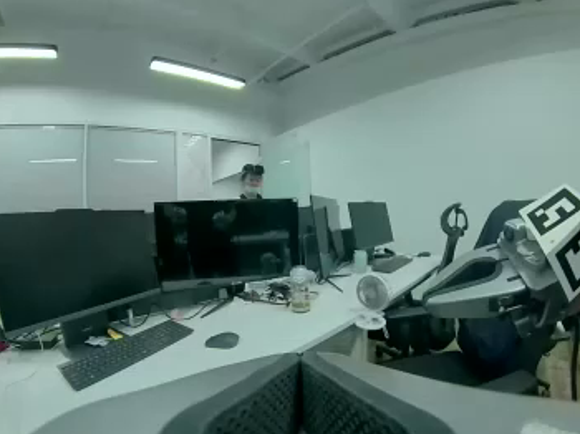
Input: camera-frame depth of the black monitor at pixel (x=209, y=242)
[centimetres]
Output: about 99.0 cm
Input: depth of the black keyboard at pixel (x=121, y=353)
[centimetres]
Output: about 59.2 cm
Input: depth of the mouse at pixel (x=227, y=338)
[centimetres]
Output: about 73.5 cm
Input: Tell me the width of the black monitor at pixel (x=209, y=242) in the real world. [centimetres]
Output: about 35.5 cm
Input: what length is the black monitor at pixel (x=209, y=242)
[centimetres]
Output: about 60.2 cm
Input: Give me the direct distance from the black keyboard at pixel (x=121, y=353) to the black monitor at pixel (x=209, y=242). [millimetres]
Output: about 525 mm
